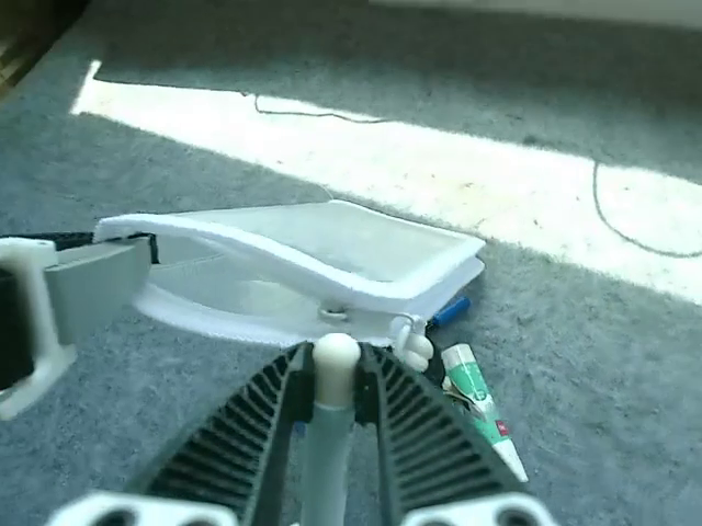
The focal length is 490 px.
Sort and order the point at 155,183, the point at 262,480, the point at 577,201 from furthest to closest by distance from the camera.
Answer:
1. the point at 155,183
2. the point at 577,201
3. the point at 262,480

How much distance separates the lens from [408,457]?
8.9cm

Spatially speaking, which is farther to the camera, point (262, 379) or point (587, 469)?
point (587, 469)

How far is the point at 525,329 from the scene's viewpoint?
1.043ft

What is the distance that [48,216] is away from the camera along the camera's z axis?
47.0 cm

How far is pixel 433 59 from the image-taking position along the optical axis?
0.45 meters

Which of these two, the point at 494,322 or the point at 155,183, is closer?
the point at 494,322

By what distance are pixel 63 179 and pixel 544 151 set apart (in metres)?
0.45

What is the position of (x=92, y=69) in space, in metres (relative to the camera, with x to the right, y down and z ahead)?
(-0.310, -0.224, 0.569)

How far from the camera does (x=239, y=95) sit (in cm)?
49.1

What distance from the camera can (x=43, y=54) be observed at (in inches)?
24.51

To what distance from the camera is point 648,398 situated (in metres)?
0.28

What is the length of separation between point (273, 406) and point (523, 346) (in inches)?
9.57

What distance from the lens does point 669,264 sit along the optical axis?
1.039 feet

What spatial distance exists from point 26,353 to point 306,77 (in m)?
0.39

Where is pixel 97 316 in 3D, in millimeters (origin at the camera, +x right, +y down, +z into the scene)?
(-93, 18, 174)

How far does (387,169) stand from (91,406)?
0.29 metres

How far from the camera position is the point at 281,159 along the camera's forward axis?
0.44 m

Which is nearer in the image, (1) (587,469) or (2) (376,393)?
(2) (376,393)

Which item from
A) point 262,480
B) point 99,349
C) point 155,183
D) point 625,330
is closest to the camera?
point 262,480

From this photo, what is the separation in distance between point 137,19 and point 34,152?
20.8 centimetres

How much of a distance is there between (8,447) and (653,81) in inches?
22.08

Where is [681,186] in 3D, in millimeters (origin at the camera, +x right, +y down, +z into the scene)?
(218, -53, 339)
